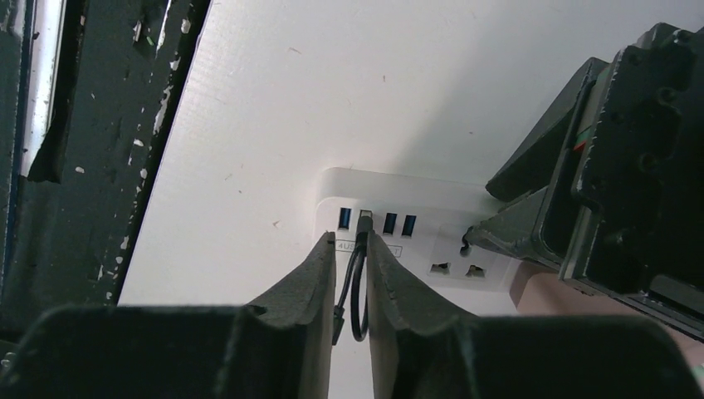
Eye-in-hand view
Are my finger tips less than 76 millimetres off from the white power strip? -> yes
